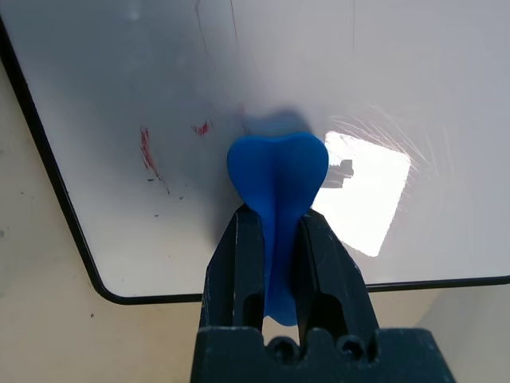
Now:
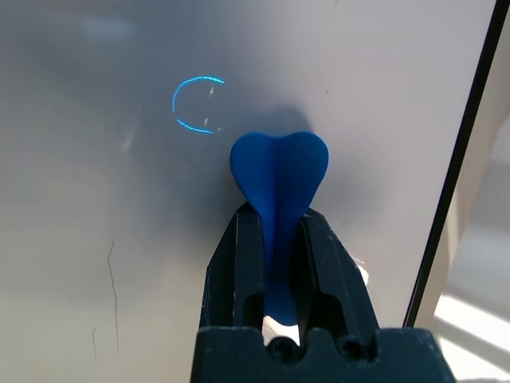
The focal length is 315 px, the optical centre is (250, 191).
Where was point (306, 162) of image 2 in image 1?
moved
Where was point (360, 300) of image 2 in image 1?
on the gripper
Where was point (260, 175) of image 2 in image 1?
moved
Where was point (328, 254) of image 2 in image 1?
on the gripper
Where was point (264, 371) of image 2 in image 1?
on the gripper
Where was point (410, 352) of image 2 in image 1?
on the gripper
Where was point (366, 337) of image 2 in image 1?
on the gripper
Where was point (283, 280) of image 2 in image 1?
moved
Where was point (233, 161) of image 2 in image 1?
moved
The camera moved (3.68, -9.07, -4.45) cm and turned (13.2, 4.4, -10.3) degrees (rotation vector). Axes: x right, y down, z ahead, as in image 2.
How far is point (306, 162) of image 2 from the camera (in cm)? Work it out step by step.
In image 1: it moved, so can't triangulate
Depth by eye ≈ 10.8 cm
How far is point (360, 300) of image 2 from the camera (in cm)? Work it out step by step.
In image 1: it moves with the camera, so can't triangulate
Depth by eye ≈ 7.8 cm
